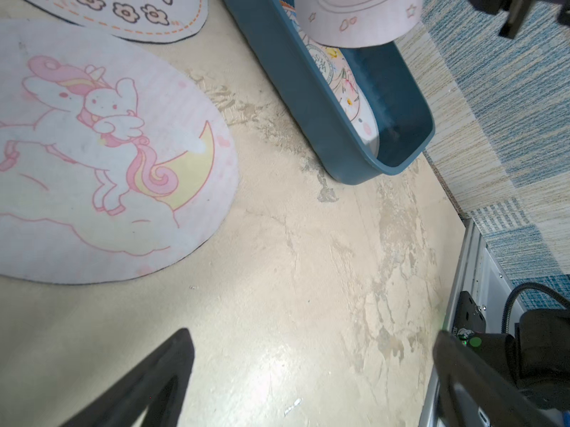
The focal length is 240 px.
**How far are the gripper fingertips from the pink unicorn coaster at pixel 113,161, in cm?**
17cm.

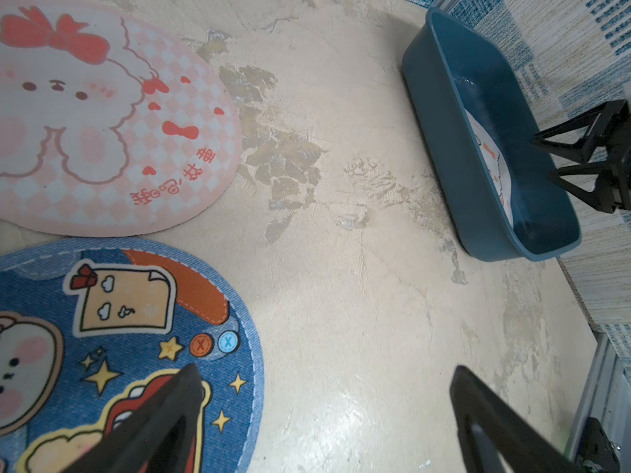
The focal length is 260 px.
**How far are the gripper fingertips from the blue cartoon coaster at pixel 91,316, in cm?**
14cm.

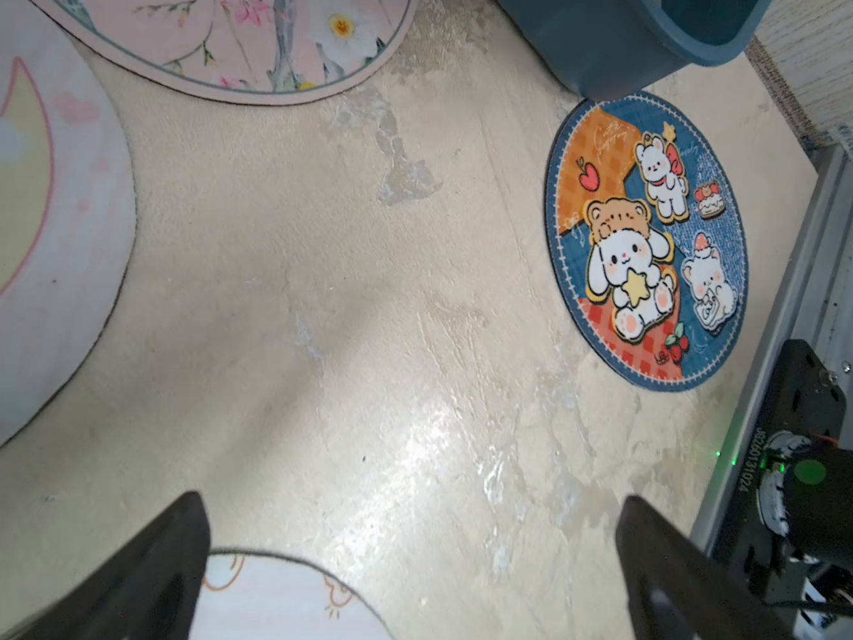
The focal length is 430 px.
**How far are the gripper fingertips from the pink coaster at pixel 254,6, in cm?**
19cm.

